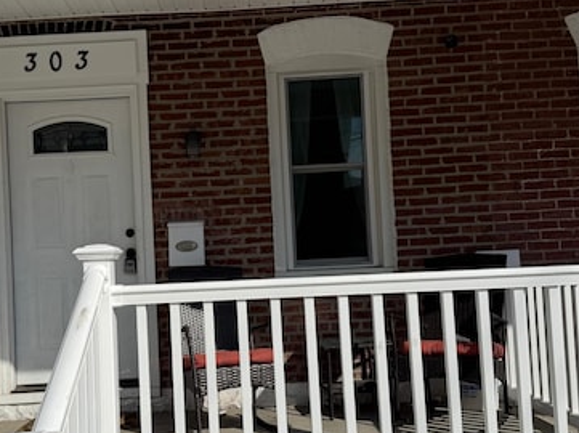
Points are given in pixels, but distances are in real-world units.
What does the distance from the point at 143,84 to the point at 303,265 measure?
1.61 metres

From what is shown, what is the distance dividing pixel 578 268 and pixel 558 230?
244 centimetres

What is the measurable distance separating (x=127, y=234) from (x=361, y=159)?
1.67 m

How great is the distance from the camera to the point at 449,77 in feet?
17.3

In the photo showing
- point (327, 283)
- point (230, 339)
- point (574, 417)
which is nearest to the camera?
point (327, 283)

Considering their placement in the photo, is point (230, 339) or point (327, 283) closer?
point (327, 283)

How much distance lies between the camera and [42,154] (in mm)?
5159

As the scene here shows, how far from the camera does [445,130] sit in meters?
5.25

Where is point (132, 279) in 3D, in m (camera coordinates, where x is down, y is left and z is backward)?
(0.42, 1.05, -5.07)

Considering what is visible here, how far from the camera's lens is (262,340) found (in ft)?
16.5

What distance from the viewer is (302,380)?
508cm

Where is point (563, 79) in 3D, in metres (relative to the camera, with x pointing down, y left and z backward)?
(-0.90, -1.79, -5.32)

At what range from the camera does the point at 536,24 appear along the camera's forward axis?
5333 mm

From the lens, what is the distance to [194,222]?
5.06 meters

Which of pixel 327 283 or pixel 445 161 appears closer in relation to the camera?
pixel 327 283

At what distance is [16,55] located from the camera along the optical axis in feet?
16.5

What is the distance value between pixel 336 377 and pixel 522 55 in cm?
245

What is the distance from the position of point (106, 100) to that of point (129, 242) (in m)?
0.98

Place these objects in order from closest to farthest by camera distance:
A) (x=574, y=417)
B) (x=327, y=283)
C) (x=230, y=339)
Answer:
1. (x=327, y=283)
2. (x=574, y=417)
3. (x=230, y=339)

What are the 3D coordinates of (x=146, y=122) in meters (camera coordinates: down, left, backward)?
(-0.62, 0.95, -5.09)

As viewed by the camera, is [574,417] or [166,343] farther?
[166,343]

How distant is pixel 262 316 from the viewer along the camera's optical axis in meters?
5.03

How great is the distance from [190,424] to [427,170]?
7.38 feet
